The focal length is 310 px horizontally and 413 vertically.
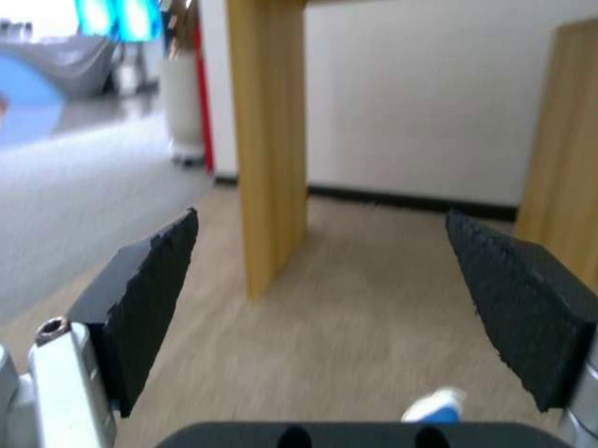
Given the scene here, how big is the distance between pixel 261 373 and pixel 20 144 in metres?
3.249

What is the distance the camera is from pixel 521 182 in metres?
1.019

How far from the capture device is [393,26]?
1051 millimetres

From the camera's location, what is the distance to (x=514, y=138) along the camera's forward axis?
3.273 feet

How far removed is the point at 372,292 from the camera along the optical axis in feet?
2.543

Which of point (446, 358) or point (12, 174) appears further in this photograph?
point (12, 174)

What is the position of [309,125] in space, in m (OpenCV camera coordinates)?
(0.041, -0.308, 1.254)

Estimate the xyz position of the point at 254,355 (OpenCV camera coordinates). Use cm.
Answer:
(-9.3, 20.6, 62.9)

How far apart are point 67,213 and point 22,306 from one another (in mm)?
616

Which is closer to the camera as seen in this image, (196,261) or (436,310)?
(436,310)

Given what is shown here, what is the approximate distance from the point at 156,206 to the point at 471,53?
129.9 cm

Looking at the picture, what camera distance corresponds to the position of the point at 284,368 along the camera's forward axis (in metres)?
0.599

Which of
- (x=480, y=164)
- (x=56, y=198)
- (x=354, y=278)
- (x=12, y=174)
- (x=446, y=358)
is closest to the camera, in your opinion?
(x=446, y=358)

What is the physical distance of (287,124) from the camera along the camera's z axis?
2.796 feet

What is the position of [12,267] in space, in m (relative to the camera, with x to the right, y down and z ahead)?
(-0.920, 0.105, 0.961)

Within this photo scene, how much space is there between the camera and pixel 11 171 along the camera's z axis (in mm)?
1894

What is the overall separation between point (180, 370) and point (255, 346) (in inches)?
6.01

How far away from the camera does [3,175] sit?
1.848m

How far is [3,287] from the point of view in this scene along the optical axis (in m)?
0.873

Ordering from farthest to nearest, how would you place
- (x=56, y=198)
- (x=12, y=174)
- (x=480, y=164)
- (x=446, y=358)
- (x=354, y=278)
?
(x=12, y=174) → (x=56, y=198) → (x=480, y=164) → (x=354, y=278) → (x=446, y=358)

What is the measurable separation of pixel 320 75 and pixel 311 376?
89.7 centimetres

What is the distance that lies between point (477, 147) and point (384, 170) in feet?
1.052
